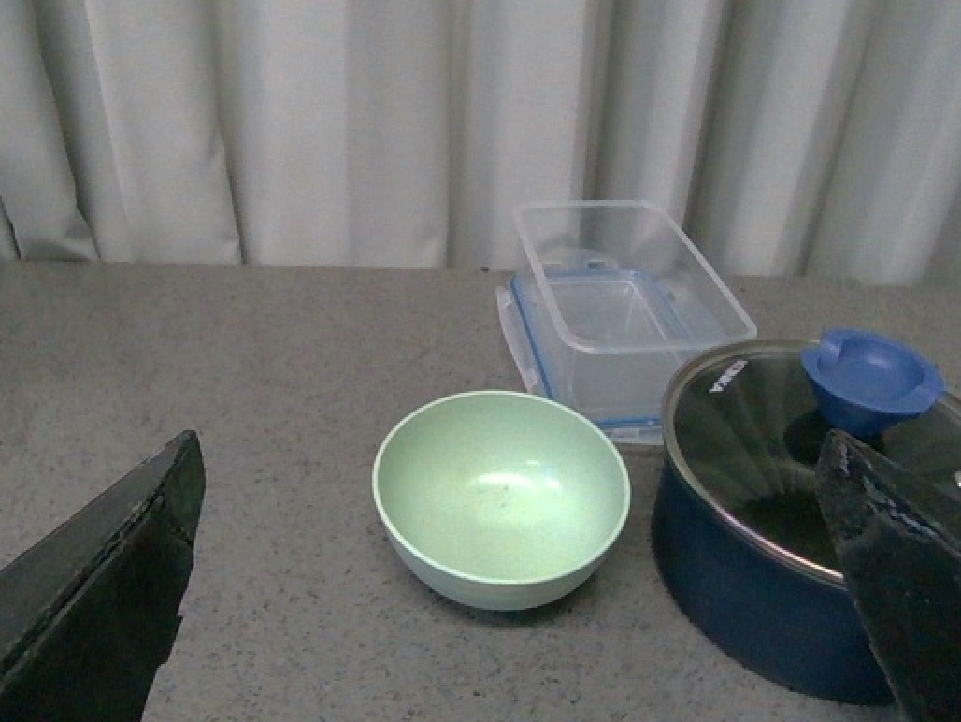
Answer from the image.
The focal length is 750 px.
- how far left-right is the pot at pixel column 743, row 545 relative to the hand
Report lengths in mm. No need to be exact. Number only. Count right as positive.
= 127
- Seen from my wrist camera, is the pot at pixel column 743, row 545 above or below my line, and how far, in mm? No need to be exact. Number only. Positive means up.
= -193
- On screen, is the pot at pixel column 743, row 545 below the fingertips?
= yes
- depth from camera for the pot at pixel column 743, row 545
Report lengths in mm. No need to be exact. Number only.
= 325
